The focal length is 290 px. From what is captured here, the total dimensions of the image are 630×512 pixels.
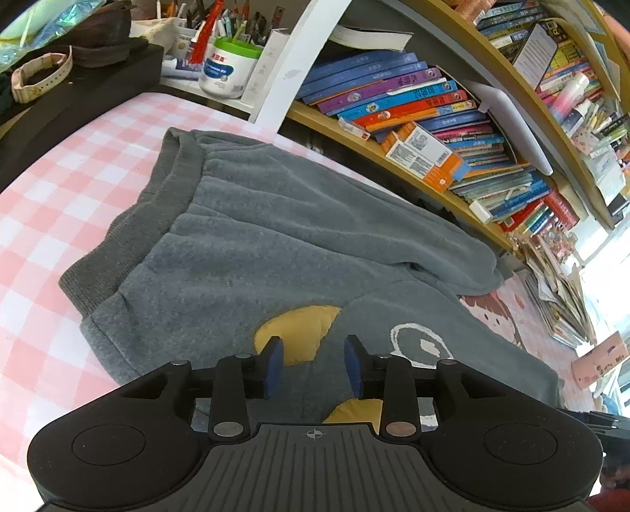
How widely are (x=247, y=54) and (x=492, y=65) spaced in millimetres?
430

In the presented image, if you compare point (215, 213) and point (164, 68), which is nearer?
point (215, 213)

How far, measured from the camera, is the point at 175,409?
0.065m

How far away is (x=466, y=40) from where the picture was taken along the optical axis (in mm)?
331

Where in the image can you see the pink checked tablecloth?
(51, 189)

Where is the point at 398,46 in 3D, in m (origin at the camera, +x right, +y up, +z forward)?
(0.129, 0.348, 0.343)

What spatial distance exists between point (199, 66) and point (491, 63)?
515 millimetres

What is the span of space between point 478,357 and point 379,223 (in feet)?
0.660

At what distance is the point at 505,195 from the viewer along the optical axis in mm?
574

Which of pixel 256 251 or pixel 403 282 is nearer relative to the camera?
pixel 256 251

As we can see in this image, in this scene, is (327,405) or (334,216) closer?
(327,405)

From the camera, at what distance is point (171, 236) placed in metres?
0.176

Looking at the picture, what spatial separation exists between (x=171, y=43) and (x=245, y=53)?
0.178 m

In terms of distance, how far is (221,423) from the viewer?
2.41 inches

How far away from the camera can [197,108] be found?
1.172 feet

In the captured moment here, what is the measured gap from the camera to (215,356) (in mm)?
156

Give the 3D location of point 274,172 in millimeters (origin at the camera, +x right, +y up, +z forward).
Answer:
(-40, 95, 269)

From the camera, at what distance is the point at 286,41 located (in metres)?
0.362
